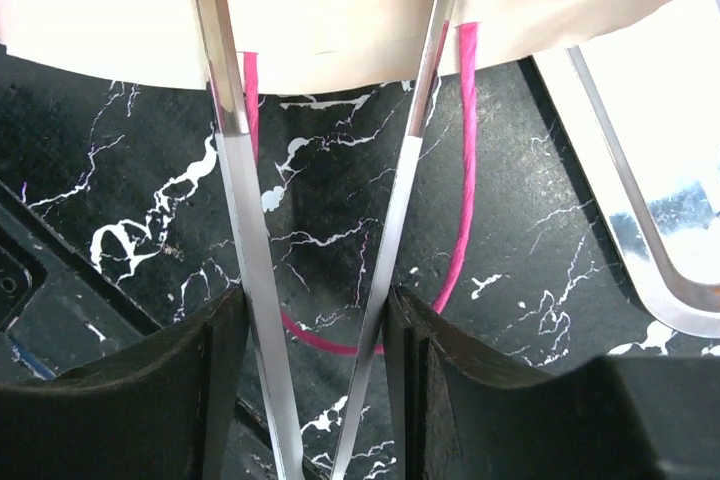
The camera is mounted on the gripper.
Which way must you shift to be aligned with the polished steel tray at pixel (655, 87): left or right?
right
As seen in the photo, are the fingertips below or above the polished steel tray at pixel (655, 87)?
below
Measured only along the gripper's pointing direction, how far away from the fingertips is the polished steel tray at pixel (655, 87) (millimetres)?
approximately 63 millimetres
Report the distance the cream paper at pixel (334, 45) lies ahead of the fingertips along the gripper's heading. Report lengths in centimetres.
approximately 7.8 centimetres
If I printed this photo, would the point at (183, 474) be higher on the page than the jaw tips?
no
